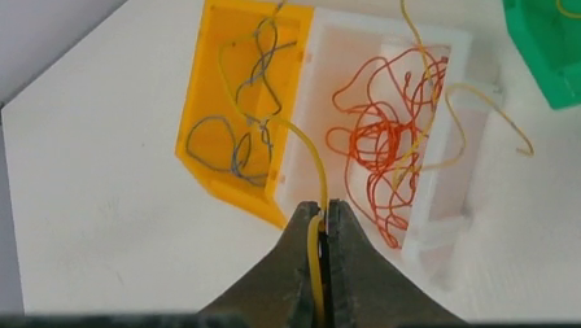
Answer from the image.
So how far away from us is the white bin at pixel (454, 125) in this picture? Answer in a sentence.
Relative to the camera, the white bin at pixel (454, 125) sits at a depth of 32.8 cm.

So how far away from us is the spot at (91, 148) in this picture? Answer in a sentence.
Relative to the camera, the spot at (91, 148) sits at a depth of 73.4 cm.

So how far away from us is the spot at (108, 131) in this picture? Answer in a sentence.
Relative to the camera, the spot at (108, 131) sits at a depth of 70.8 cm.

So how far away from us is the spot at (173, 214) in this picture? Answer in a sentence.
Relative to the camera, the spot at (173, 214) sits at a depth of 62.0 cm.

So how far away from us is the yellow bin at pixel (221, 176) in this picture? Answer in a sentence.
Relative to the camera, the yellow bin at pixel (221, 176) sits at a depth of 50.6 cm.

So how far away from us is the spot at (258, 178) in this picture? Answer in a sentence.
Relative to the camera, the spot at (258, 178) sits at a depth of 51.5 cm.

